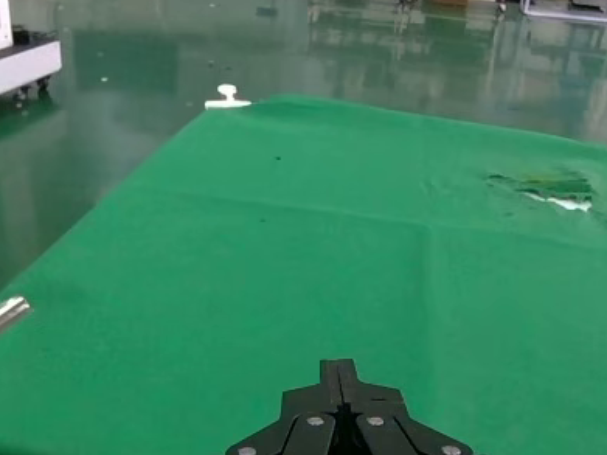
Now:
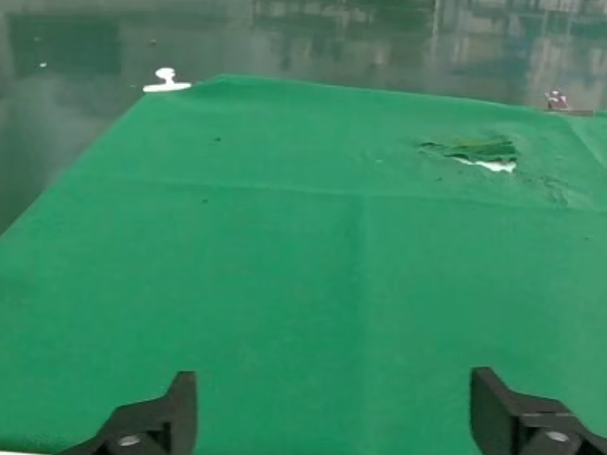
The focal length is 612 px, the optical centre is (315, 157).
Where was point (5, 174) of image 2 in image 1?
[60, 183]
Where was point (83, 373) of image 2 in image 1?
[131, 392]
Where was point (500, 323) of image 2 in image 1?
[581, 375]
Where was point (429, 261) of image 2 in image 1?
[500, 300]
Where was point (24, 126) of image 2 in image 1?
[81, 138]
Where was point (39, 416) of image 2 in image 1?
[84, 435]
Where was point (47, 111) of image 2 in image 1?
[104, 124]
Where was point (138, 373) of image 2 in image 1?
[189, 397]
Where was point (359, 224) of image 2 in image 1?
[424, 255]
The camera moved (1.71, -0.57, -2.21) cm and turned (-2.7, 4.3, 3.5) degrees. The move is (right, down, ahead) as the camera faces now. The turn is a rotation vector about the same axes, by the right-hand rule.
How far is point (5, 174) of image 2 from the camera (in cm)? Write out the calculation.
Same point in image 1: (60, 183)
Lens distortion: small
Corrected for the turn = (60, 183) rotated by (2.7, -4.3, -3.5) degrees = (6, 172)
Parallax in y = 172 - 174 = -2 px, too small to triangulate
Depth by eye ≈ 209.0 cm
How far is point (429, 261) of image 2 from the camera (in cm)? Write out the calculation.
Same point in image 1: (500, 300)
Lens distortion: small
Corrected for the turn = (500, 300) rotated by (2.7, -4.3, -3.5) degrees = (457, 258)
Parallax in x = 457 - 429 = 28 px
Pixels from centre = 457 - 315 = 142 px
Depth = (focal length * move right - pixels from centre * move ahead) / parallax = (612 * 1.71 - 142 * (-2.21)) / 28 = (1046.52 - (-313.82)) / 28 = 1360.34 / 28 = 48.6 cm
